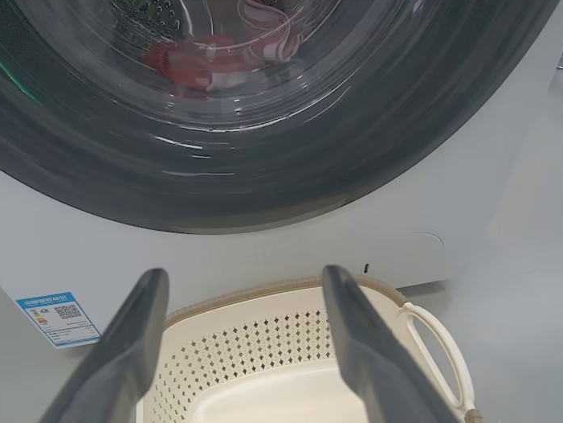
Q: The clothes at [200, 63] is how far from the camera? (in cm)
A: 34.8 centimeters, roughly.
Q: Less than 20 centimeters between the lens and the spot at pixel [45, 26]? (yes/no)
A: no
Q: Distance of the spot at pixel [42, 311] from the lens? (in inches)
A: It's 16.5 inches away.
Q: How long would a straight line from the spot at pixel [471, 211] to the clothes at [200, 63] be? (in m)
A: Straight line: 0.323 meters.
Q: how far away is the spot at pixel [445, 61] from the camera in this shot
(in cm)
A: Its depth is about 28.9 centimeters.
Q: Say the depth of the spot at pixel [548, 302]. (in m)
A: The depth is 0.549 meters.
